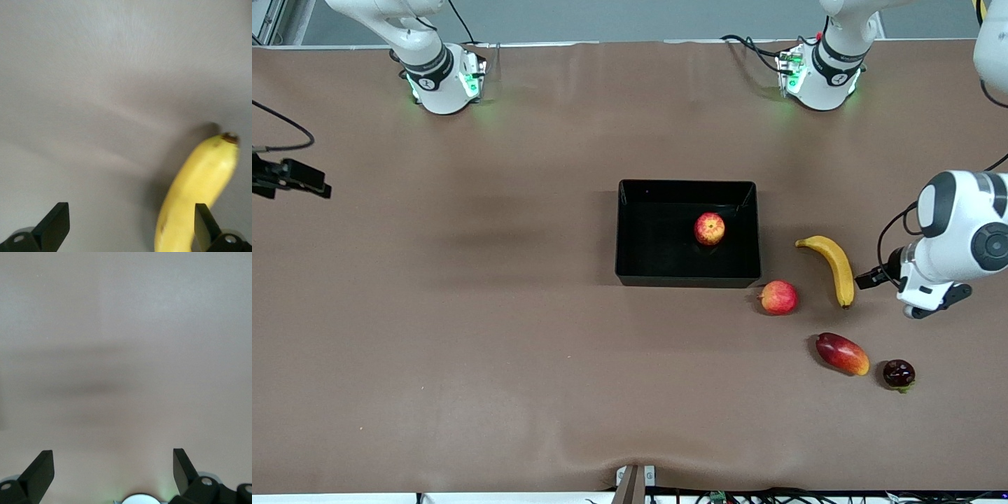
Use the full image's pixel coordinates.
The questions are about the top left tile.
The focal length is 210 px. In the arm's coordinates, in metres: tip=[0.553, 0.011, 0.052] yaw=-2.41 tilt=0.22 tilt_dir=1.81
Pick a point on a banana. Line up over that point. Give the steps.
Banana: pixel (195, 198)
Spot straight below the gripper: (141, 176)
Error right in the image ≈ 0.052 m
Error up in the image ≈ 0.000 m
Image right, in the arm's axes = (cos(yaw), sin(yaw)) = (cos(-2.41), sin(-2.41)) = (-0.744, -0.668)
Image up, in the arm's axes = (-sin(yaw), cos(yaw)) = (0.668, -0.744)
Move = error right * image right + error up * image up = 0.052 * (-0.744, -0.668) + 0.000 * (0.668, -0.744) = (-0.039, -0.035) m
Goal = tip + move = (0.553, 0.011) + (-0.039, -0.035) = (0.514, -0.024) m
Length of the move = sqrt((-0.039)^2 + (-0.035)^2) = 0.052 m
Lined up to begin with (within 0.02 m)? 0.052 >= 0.02, so no
